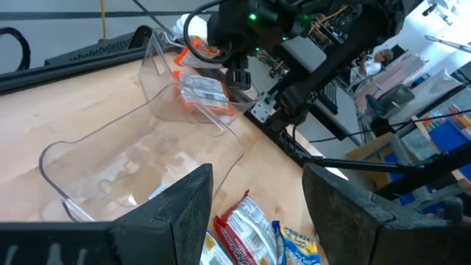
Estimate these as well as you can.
How far ahead of the fingertips, in the direction they point, is the packet seen at column 296, row 250? (in meters) Return JSON.
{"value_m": 0.228}

up or down in the cam view to aim at the packet seen at column 296, row 250
Return JSON.
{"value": "down"}

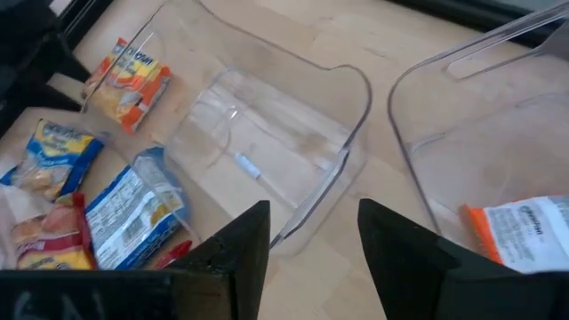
How far ahead of the fingertips, in the direction they point, is the blue-and-yellow packet seen at column 62, row 149? (in meters) Return JSON.
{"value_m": 0.284}

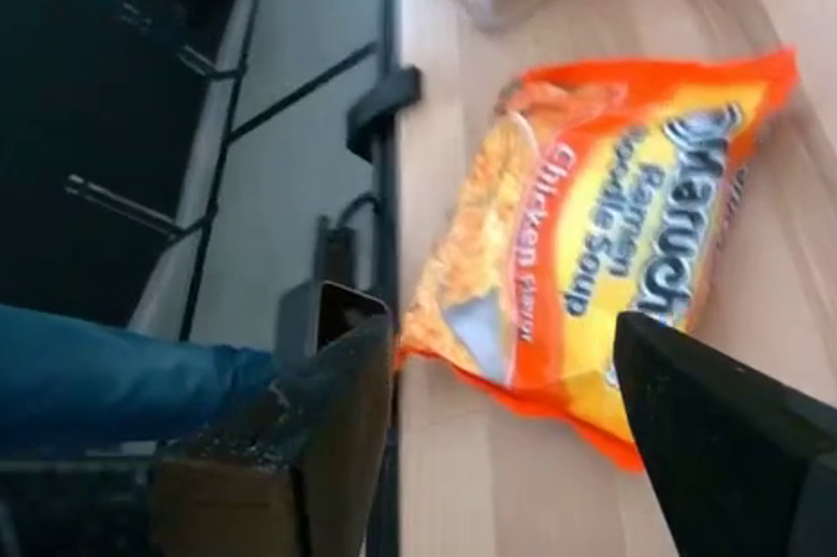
How far ahead of the fingertips, in the direction they point, is the packet seen at column 600, row 189? (in meters) Return JSON.
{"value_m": 0.092}

